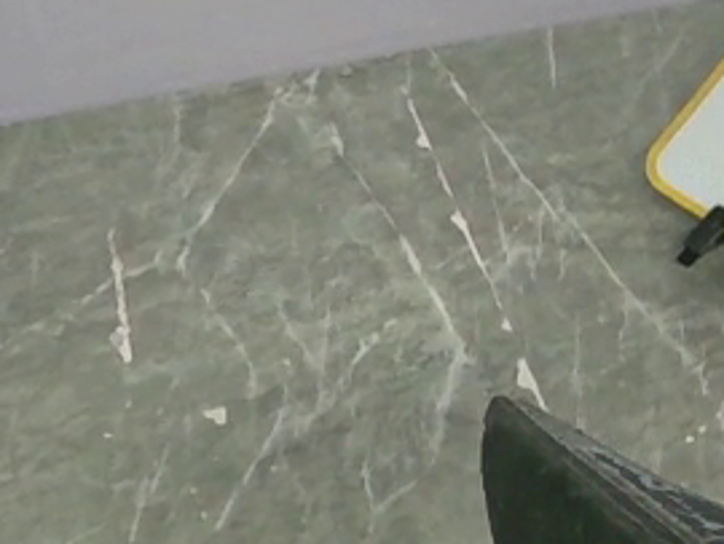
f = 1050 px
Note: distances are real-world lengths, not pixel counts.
Pixel (261, 502) and pixel (277, 172) sit about 0.24 m from each other.
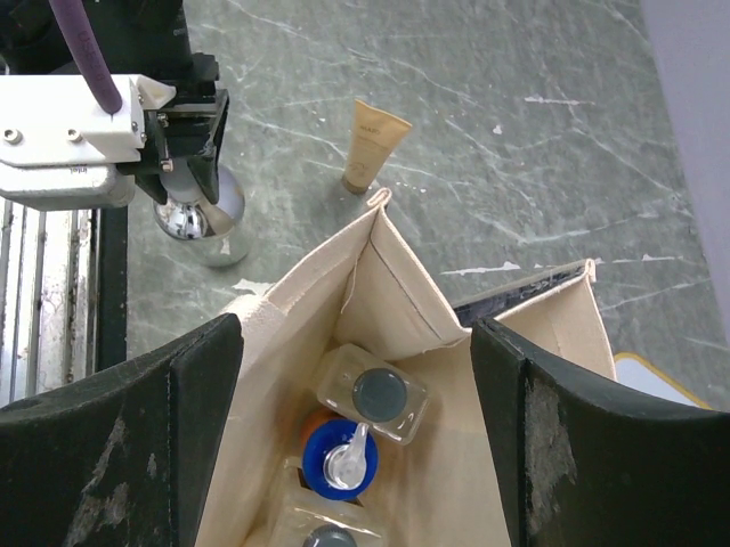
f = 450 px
Pixel (346, 335) and pixel (276, 168) sit about 0.24 m from each other.
